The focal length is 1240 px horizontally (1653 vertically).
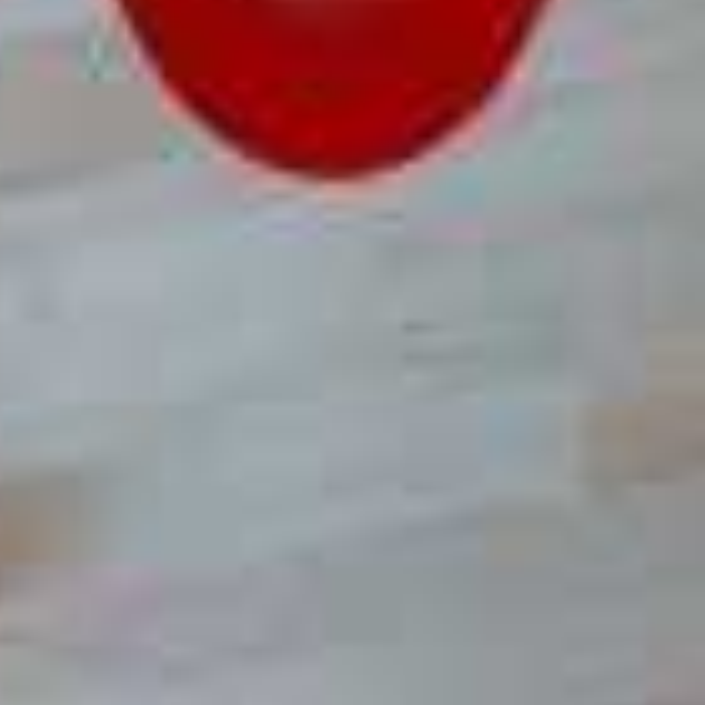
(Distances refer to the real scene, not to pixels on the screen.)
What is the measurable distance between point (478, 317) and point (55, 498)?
14.3 centimetres

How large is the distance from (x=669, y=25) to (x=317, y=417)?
13.9 centimetres

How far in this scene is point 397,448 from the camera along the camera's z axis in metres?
0.40

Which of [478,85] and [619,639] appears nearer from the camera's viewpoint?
[478,85]

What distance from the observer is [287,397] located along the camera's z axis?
1.286 feet

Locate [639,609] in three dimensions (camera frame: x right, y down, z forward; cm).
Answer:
(9.7, 6.4, 42.9)

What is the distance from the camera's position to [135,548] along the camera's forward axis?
0.41 meters

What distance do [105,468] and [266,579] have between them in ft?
0.20

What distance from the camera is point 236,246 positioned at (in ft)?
1.21

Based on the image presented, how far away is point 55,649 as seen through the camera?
1.410ft

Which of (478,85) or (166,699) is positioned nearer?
(478,85)

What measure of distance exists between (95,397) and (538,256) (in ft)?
0.46

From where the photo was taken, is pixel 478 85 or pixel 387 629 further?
pixel 387 629

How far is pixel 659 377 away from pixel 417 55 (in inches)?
4.77

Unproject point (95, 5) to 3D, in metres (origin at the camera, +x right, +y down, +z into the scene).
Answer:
(-0.071, -0.072, 0.339)

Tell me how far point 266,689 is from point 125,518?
71 mm

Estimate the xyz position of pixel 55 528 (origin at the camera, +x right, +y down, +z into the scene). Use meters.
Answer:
(-0.097, 0.043, 0.409)

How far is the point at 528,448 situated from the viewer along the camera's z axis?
0.40 metres

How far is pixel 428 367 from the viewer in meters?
0.39

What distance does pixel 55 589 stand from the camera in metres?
0.42

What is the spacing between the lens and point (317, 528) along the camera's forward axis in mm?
412
